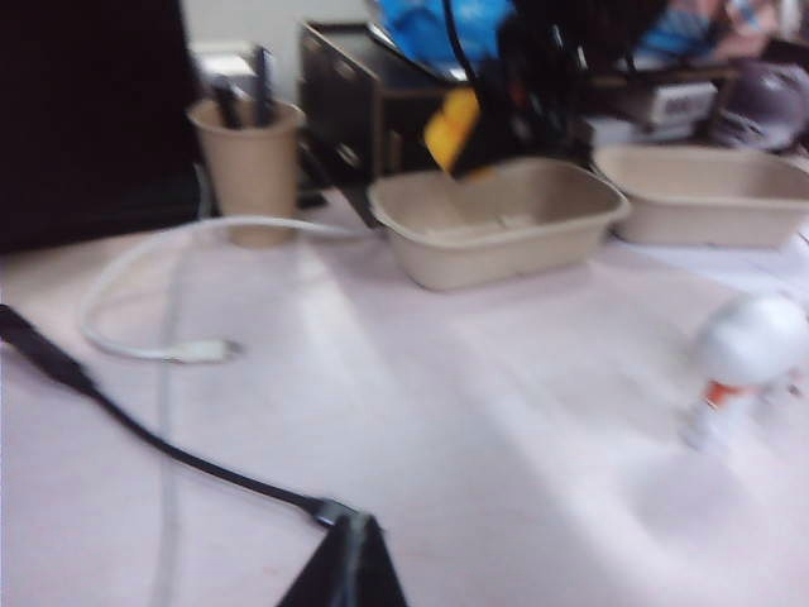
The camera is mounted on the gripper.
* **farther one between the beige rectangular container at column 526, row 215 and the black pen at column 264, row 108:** The beige rectangular container.
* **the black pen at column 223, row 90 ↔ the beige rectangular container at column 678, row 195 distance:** 403 millimetres.
